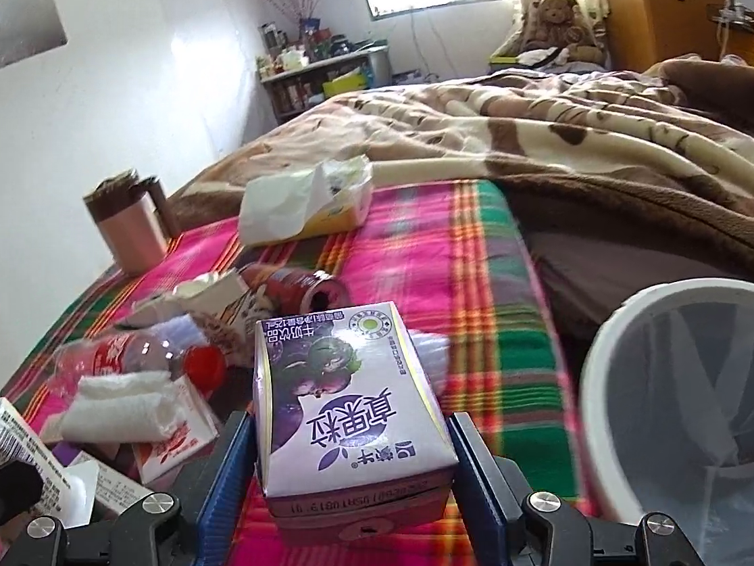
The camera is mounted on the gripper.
If this photo were rotated 90 degrees clockwise, would the can at <301, 290> be above or below the plastic bottle at <119, 354>? -> Below.
If I poke the left side of the plastic bottle at <119, 354>, as seen in the image, does it move closer to the can at <301, 290>? -> Yes.
